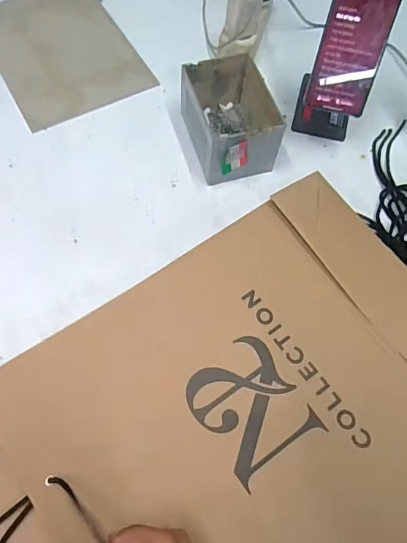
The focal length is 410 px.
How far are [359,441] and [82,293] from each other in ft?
1.130

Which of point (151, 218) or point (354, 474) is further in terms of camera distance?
point (151, 218)

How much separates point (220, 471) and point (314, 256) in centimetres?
24.0

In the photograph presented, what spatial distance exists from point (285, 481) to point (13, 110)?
2.030ft

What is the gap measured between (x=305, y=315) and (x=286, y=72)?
17.48 inches

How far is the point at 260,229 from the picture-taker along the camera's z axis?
0.465 m

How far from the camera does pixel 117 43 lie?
0.692 m

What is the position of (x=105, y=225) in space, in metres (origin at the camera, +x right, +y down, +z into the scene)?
(-0.130, -0.059, 0.541)

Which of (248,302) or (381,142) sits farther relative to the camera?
(381,142)

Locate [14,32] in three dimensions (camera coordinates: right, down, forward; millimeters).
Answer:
(-310, -389, 689)

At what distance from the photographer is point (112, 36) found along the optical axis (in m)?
0.699

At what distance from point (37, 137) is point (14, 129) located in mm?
39

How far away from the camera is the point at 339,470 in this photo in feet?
1.224

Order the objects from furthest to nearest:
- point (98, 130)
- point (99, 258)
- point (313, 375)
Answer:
1. point (98, 130)
2. point (99, 258)
3. point (313, 375)

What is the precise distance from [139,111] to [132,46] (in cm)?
14.3

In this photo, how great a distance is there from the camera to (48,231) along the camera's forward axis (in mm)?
530

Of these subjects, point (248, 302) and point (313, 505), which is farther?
point (248, 302)

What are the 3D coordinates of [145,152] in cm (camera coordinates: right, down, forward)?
(-8.5, -16.9, 59.8)

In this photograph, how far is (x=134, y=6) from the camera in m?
0.752

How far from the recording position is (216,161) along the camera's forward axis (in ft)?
1.744

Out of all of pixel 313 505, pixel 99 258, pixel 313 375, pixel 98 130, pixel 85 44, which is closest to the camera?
pixel 313 505

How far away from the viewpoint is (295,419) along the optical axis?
0.387 meters

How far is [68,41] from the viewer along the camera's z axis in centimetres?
67.6
